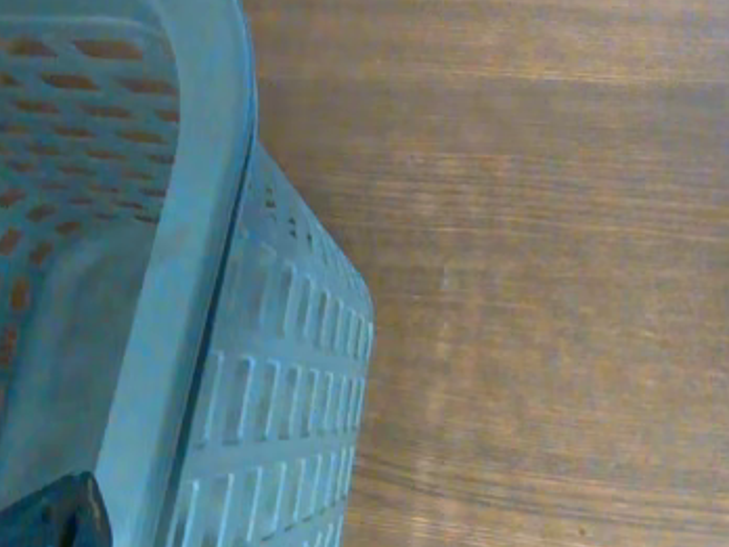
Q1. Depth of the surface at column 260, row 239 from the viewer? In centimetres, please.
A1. I'd estimate 21.7 cm.

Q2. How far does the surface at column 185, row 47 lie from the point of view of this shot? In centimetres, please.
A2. Looks like 16.7 cm.

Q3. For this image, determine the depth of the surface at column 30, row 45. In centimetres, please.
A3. Estimated at 24.9 cm.

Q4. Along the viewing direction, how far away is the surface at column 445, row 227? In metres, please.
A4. Close to 0.435 m.

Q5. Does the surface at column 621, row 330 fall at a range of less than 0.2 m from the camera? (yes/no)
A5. No

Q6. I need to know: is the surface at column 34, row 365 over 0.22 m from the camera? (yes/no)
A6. Yes

